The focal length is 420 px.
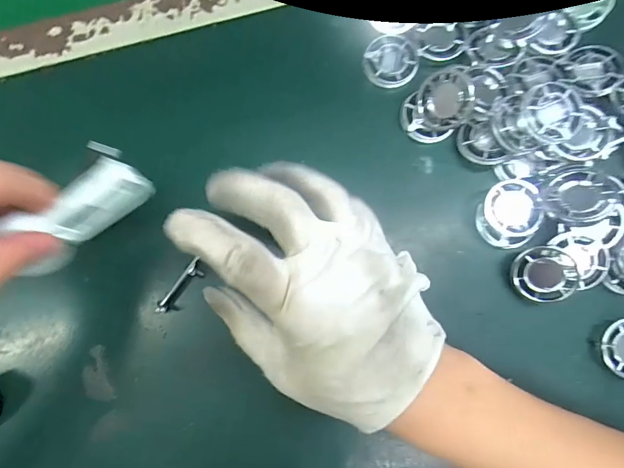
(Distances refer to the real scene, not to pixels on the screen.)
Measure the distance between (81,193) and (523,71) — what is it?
29.6cm

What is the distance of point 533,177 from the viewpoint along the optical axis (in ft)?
0.987

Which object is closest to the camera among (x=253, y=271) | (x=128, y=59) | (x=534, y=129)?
(x=253, y=271)

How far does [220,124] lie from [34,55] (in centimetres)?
15.0

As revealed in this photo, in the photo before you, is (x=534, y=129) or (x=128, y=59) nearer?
(x=534, y=129)

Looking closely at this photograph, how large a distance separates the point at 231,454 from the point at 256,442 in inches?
0.80

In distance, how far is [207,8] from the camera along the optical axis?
32.3 centimetres

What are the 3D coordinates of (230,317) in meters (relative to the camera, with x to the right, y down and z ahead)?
(-0.045, 0.046, 0.226)

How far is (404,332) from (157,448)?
0.213 metres

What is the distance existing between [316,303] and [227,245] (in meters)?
0.048

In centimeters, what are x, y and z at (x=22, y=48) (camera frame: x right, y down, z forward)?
(-22.6, -14.4, 31.3)

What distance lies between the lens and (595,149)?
11.43 inches

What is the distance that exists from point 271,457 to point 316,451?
0.107 ft

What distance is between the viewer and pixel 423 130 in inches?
11.86

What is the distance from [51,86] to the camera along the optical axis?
1.028ft

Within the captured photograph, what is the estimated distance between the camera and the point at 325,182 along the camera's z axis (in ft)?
0.686

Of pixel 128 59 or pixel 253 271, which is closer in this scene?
pixel 253 271

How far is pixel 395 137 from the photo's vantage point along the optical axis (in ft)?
1.079

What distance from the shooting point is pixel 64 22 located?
316 mm

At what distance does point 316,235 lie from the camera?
0.195 metres

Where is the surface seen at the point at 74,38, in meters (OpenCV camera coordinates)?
(-0.185, -0.152, 0.316)

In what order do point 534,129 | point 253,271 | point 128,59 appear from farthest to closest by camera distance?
point 128,59
point 534,129
point 253,271

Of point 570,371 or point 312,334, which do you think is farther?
point 570,371
